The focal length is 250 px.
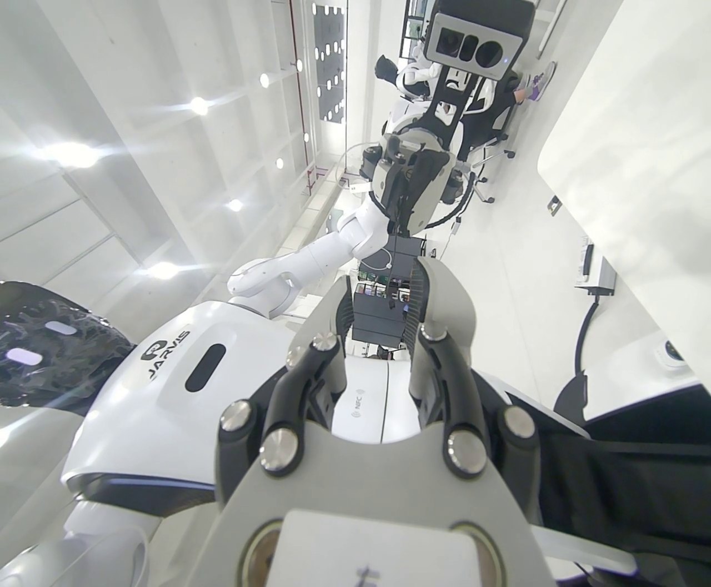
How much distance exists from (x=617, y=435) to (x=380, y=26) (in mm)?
7228

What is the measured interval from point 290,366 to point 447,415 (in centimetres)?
5.0

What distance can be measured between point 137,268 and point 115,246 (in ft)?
1.50

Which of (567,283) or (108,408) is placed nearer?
(108,408)

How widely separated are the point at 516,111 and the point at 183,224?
5374 millimetres

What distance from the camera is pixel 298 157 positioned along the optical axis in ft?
22.35

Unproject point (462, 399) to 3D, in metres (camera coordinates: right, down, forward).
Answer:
(0.023, 0.034, 0.068)

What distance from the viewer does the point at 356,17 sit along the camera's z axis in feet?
17.09

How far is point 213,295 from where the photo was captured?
207.16 inches

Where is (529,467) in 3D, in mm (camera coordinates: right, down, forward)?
(36, 45, 58)

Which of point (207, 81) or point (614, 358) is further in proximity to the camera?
point (207, 81)

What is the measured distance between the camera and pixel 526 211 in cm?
186.8

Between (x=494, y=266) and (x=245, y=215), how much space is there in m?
5.49

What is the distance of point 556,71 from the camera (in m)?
1.83

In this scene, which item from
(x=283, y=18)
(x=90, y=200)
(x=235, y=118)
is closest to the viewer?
(x=90, y=200)

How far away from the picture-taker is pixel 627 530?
447 millimetres

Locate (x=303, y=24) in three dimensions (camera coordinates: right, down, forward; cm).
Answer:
(-165.7, -565.5, 560.1)

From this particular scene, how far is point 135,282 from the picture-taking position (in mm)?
4139

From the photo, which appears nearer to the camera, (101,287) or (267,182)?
(101,287)

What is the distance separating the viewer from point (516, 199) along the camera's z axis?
2.07 m

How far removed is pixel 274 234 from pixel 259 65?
356.5cm

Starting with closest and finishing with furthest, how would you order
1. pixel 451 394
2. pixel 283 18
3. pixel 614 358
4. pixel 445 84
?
pixel 451 394 → pixel 445 84 → pixel 614 358 → pixel 283 18

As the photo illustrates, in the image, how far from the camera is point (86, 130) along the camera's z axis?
329.1cm
